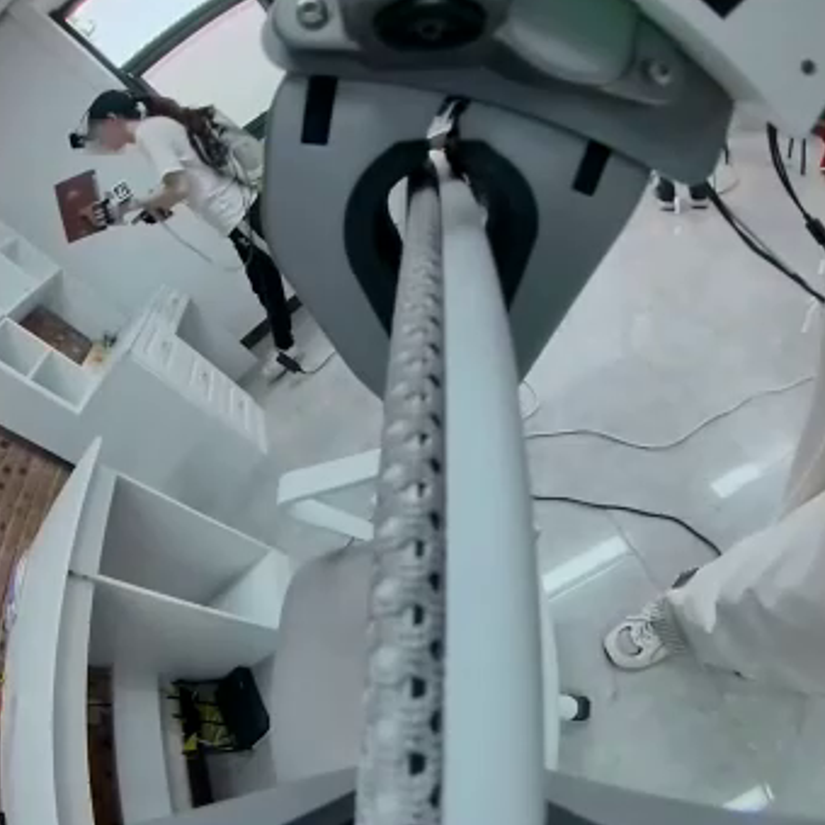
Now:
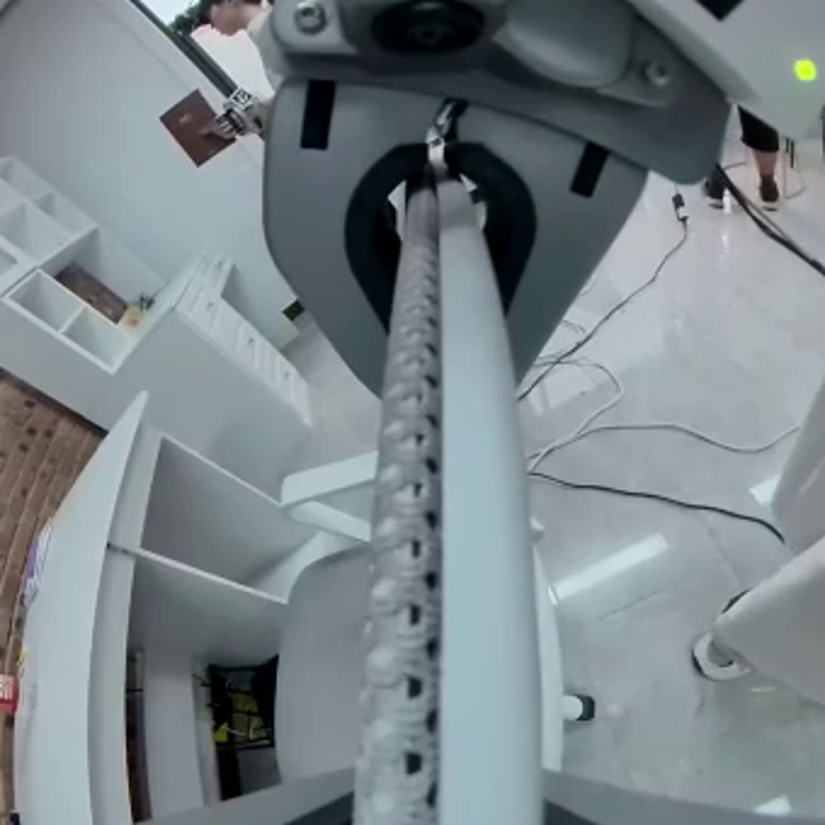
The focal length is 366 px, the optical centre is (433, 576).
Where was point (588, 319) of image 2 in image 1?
hidden
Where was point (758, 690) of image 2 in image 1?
[671, 678]
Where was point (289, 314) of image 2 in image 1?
[248, 342]
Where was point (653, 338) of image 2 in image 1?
[572, 347]
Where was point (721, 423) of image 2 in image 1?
[633, 423]
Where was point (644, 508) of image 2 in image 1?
[557, 510]
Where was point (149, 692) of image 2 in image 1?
[118, 706]
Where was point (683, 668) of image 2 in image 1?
[596, 661]
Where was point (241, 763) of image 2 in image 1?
[211, 770]
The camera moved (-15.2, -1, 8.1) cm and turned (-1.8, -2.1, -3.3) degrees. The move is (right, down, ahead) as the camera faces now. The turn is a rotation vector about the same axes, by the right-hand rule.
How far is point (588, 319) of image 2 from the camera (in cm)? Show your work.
Match in image 1: hidden, so can't triangulate
Depth by eye ~ 105.5 cm
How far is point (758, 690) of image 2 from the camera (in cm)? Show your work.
Match in image 1: (671, 678)
Lens distortion: too large to triangulate
Depth by eye ~ 59.6 cm
